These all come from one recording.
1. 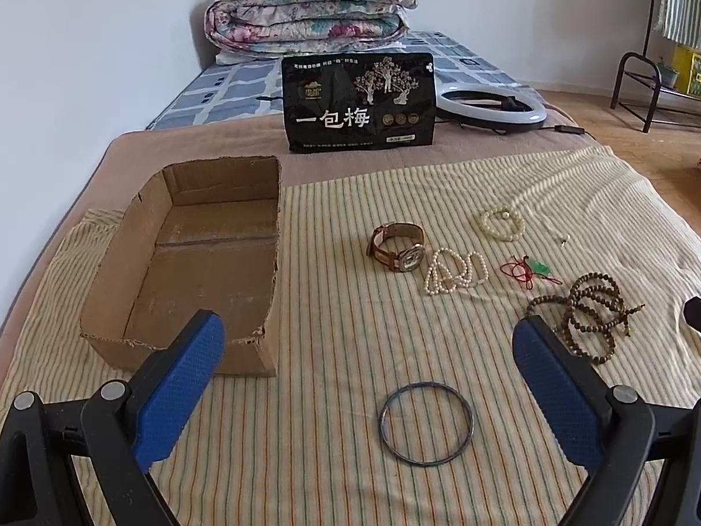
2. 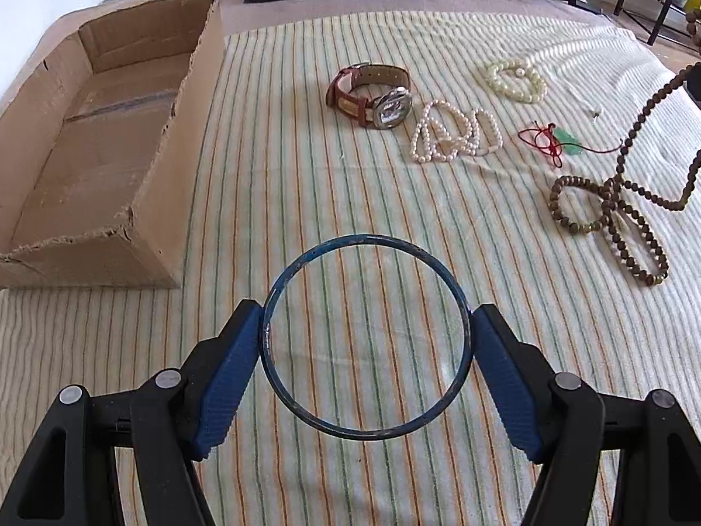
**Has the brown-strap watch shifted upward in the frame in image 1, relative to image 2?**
no

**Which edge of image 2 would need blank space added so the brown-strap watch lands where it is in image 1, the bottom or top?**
top

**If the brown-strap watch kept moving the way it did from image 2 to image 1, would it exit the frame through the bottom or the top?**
the bottom

